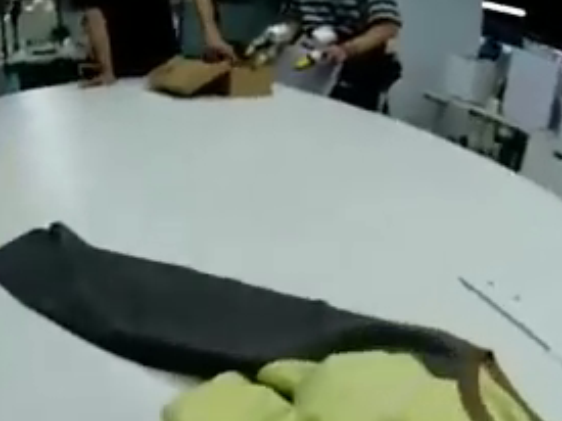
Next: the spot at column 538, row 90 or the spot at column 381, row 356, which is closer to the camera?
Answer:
The spot at column 381, row 356.
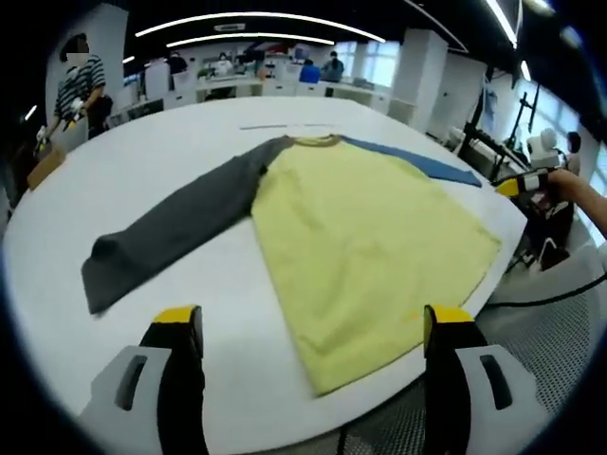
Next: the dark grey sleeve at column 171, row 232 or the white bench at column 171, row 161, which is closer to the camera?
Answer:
The dark grey sleeve.
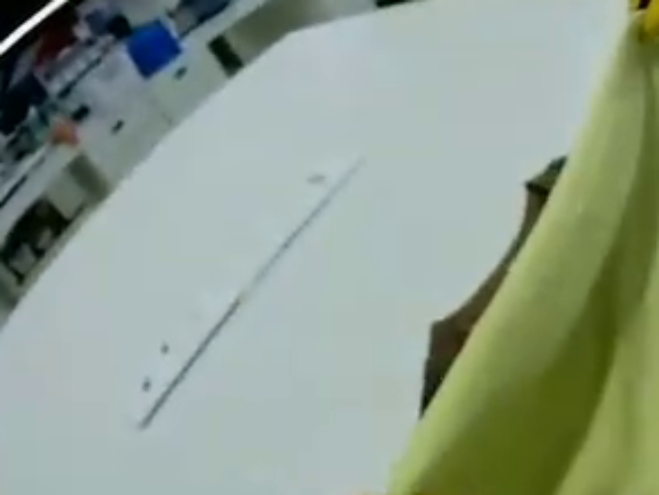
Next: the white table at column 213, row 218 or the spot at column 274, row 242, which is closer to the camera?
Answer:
The spot at column 274, row 242.
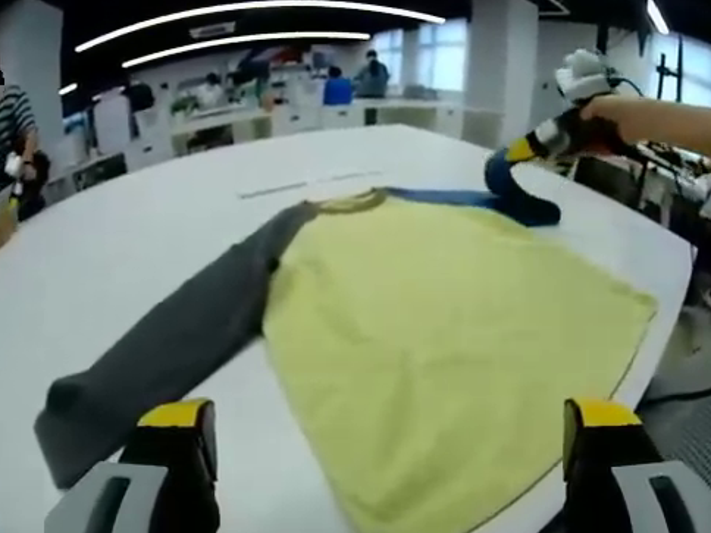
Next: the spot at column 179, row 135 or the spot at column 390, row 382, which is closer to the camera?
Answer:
The spot at column 390, row 382.
